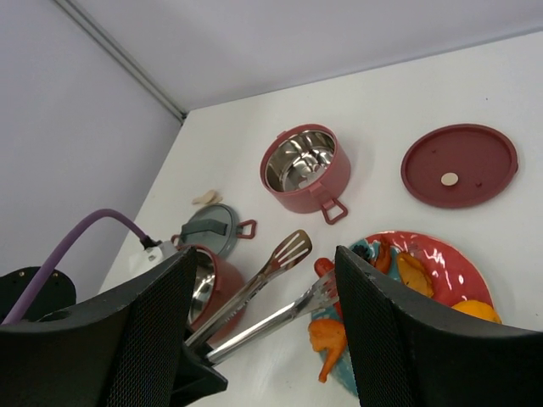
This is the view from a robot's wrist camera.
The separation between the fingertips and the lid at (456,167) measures 16.7 inches.
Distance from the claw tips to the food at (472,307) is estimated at 11.7 inches.
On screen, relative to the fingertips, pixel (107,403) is lower.
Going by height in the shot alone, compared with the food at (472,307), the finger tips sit higher.
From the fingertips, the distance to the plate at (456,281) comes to 12.9 inches.
